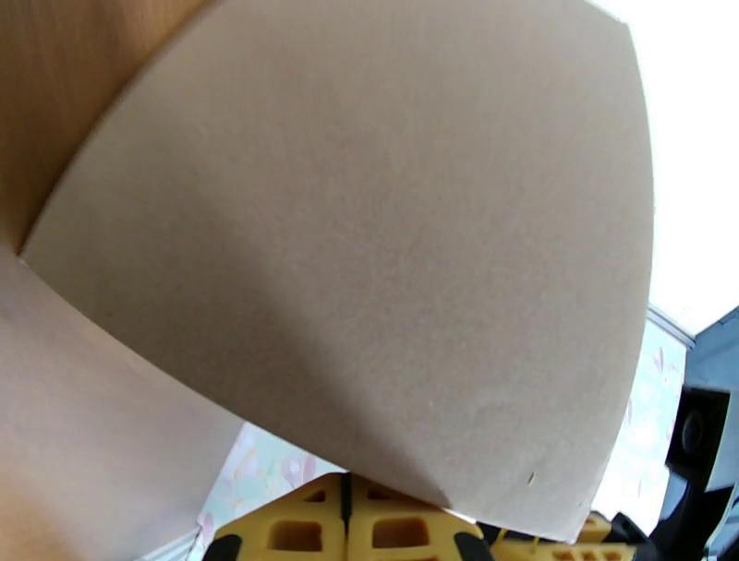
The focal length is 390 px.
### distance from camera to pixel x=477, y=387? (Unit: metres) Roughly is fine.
About 0.07 m.

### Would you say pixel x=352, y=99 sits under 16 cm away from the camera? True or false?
True.

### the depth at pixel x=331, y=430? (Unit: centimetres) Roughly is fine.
About 7 cm.

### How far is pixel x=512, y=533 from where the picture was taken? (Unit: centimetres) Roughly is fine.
About 13 cm.

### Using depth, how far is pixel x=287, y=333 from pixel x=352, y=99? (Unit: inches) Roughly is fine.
About 2 in.

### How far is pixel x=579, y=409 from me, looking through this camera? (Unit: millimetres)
About 69 mm.

